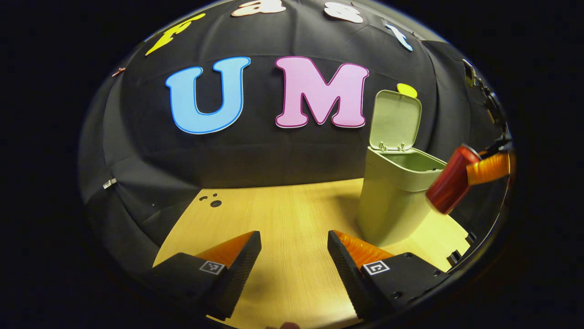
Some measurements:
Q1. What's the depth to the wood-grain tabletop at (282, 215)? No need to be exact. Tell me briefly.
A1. The wood-grain tabletop at (282, 215) sits about 49 centimeters away.

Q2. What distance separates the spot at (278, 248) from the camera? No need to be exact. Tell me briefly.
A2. I'd estimate 35 centimeters.

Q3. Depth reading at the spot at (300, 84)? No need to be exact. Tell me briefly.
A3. It's roughly 40 centimeters from the lens.

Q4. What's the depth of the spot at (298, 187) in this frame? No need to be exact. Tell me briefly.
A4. The camera is 66 centimeters from the spot at (298, 187).

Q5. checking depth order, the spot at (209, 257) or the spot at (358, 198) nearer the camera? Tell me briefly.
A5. It looks like the spot at (209, 257) is nearer.

